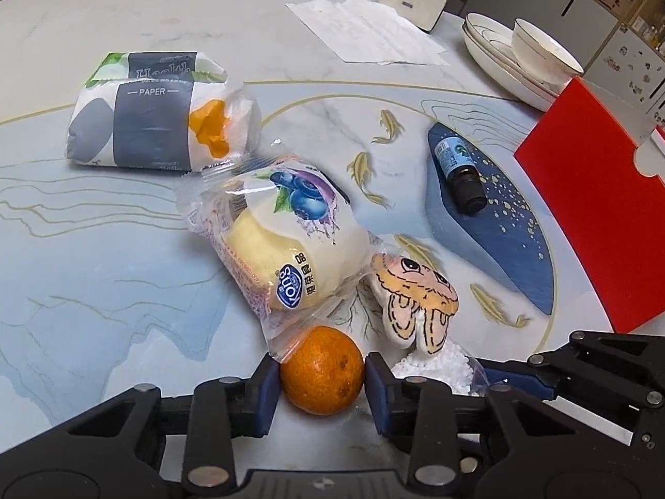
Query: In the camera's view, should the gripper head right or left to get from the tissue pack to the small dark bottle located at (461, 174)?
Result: Right
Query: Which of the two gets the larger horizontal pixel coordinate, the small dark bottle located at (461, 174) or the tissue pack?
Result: The small dark bottle
